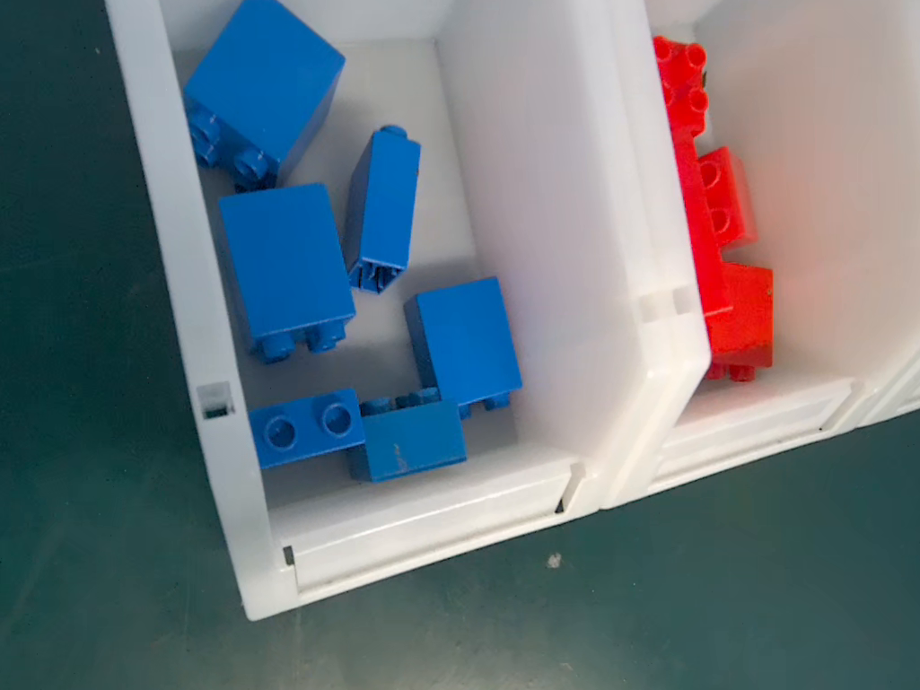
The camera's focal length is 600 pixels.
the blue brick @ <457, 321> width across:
35 mm
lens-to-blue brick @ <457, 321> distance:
207 mm
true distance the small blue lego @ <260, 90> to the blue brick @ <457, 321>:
90 mm
